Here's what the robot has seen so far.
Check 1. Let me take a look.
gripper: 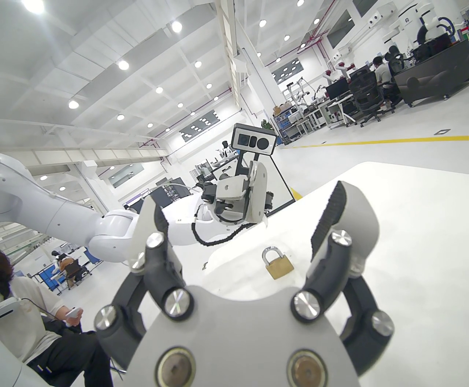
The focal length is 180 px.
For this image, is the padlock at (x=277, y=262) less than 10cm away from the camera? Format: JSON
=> {"result": false}
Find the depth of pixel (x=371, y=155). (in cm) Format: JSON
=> {"result_cm": 211}
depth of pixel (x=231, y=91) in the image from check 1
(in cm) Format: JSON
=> {"result_cm": 590}
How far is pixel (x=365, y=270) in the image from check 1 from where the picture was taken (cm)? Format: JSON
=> {"result_cm": 24}
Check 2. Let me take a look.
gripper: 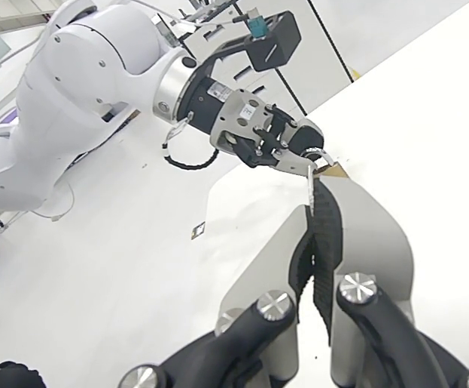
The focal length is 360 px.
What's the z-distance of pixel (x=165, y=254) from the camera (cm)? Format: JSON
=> {"result_cm": 241}
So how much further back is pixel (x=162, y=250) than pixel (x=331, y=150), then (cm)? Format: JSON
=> {"result_cm": 197}
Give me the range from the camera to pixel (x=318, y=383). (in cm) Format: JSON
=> {"result_cm": 25}
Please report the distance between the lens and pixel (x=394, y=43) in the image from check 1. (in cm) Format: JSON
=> {"result_cm": 276}
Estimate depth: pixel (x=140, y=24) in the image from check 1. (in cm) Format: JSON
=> {"result_cm": 266}
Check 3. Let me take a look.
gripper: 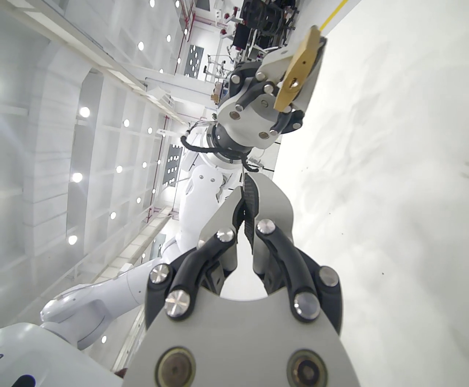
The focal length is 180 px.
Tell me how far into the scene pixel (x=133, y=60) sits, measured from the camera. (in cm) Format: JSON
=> {"result_cm": 392}
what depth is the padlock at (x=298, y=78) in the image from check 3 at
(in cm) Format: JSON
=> {"result_cm": 12}
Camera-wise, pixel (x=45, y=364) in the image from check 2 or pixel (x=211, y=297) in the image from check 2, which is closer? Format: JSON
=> {"result": "pixel (x=211, y=297) in the image from check 2"}
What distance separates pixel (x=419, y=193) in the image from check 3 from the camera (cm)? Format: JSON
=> {"result_cm": 16}
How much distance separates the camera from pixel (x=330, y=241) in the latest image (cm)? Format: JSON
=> {"result_cm": 28}
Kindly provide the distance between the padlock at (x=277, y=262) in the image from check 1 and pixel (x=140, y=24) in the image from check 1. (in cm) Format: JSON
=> {"result_cm": 399}
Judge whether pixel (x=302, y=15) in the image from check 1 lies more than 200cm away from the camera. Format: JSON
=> {"result": true}
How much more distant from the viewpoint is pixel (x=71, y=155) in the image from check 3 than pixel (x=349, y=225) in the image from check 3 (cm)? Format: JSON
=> {"result_cm": 282}
